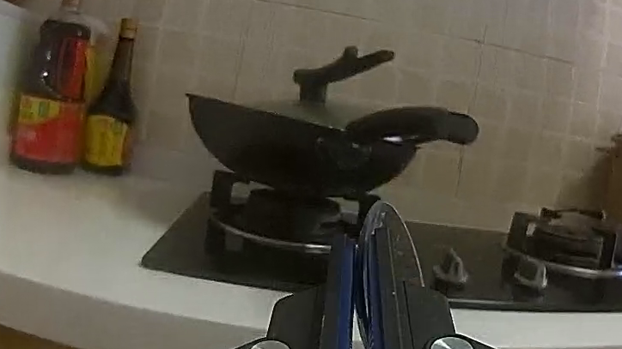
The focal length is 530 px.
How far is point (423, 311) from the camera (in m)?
0.096
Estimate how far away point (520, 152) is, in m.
1.039
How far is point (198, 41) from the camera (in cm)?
94.1
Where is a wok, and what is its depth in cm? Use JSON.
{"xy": [308, 145], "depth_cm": 57.0}
